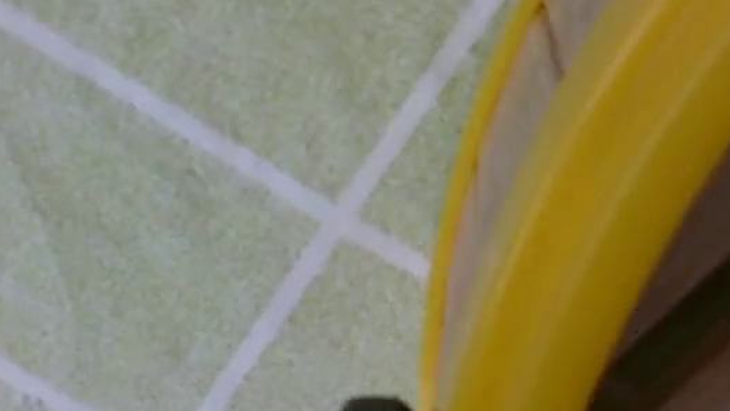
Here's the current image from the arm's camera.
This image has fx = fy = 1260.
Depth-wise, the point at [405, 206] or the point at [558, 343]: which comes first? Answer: the point at [558, 343]
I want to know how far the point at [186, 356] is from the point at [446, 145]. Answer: around 1.7 in
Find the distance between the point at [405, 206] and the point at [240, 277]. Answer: around 0.9 in
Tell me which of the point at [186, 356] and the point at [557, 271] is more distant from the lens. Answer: the point at [186, 356]
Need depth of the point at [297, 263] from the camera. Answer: around 5.9 in
